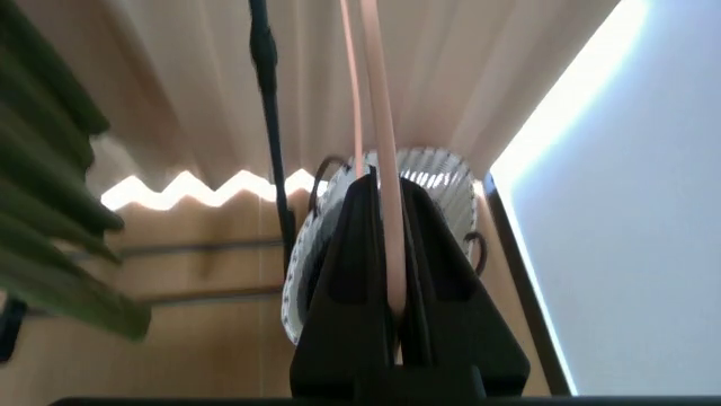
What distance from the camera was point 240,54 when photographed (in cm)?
70.3

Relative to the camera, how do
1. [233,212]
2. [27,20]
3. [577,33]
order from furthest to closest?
[233,212] > [577,33] > [27,20]

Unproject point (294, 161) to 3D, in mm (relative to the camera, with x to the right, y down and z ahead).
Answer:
(-193, -122, 1091)

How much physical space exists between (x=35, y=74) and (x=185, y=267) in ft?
1.777

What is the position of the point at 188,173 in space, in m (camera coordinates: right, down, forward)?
(-0.476, -0.083, 1.017)

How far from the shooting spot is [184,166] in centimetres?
98.4

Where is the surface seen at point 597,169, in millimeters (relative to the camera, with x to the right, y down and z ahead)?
(525, -73, 809)

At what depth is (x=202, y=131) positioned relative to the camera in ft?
2.860

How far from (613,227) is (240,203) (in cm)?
94.2

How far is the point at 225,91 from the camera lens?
0.778 meters

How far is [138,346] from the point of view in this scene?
2.944ft

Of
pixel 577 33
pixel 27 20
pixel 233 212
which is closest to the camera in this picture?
pixel 27 20

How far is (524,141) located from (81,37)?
102.0 centimetres

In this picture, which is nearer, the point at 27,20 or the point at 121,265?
the point at 27,20

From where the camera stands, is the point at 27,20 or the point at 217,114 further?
the point at 217,114

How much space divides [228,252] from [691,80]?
3.517 ft

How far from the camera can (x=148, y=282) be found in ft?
3.127

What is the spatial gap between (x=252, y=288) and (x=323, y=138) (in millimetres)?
450

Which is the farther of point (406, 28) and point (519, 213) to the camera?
point (519, 213)

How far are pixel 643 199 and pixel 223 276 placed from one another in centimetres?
98.7

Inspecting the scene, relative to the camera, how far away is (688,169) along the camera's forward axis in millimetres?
656

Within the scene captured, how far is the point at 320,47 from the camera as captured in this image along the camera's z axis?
735 mm

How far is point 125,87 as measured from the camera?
711 mm
